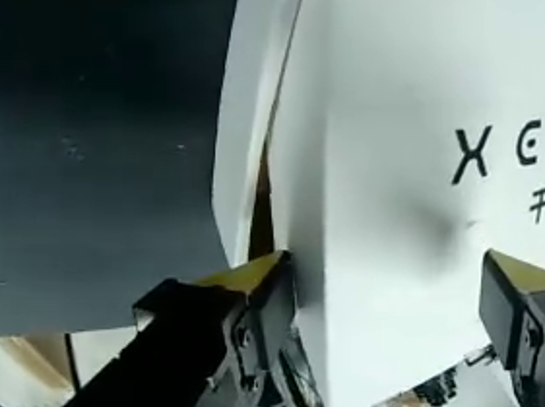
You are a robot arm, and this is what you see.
### Given pixel x=355, y=378 and pixel x=284, y=142, return the one farther from the camera.
pixel x=355, y=378

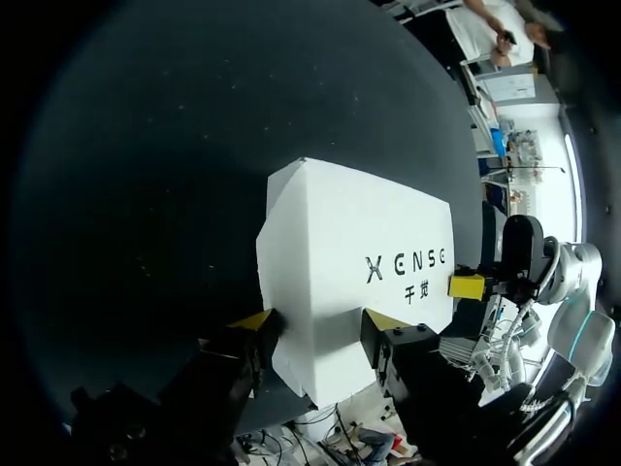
### Given pixel x=450, y=202 and pixel x=307, y=349, return the one farther from the camera.
pixel x=450, y=202

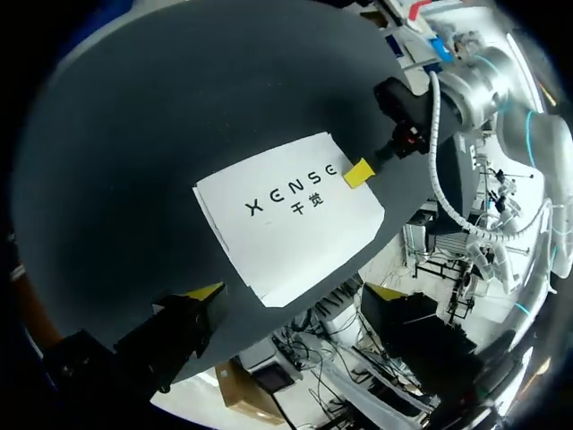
### Given pixel x=417, y=240 and pixel x=358, y=93, return the one farther from the camera.
pixel x=417, y=240

